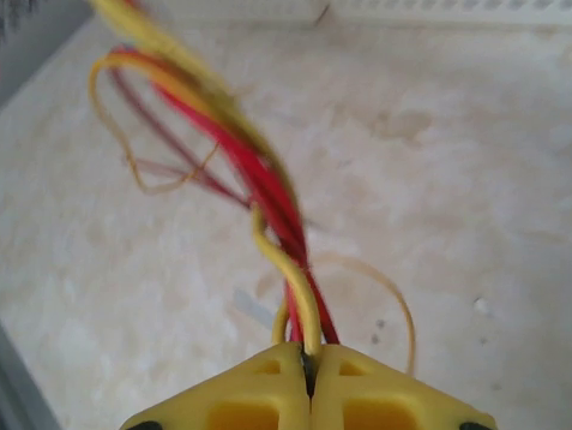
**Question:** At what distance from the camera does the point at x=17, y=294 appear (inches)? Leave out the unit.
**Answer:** 15.5

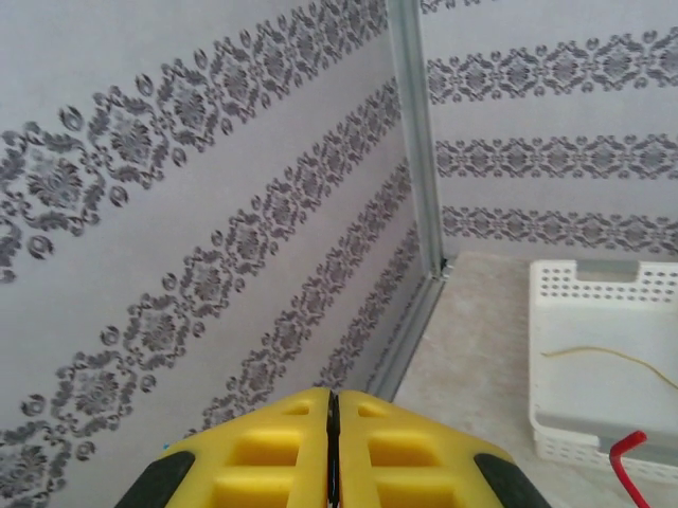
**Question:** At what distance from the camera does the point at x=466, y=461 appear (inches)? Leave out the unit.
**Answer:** 2.4

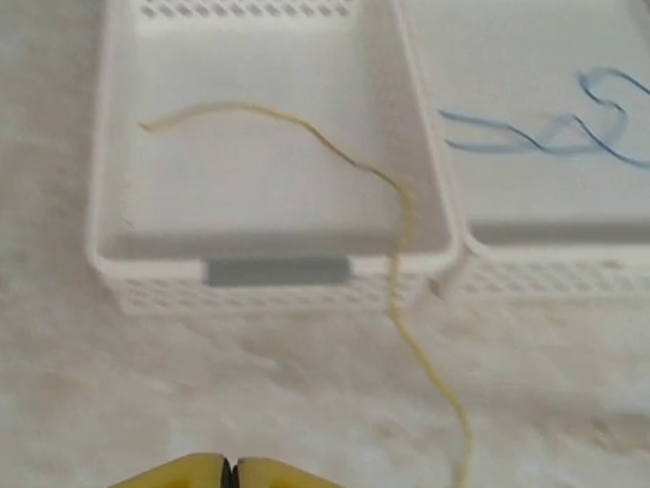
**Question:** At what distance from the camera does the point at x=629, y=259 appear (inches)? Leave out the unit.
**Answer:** 16.5

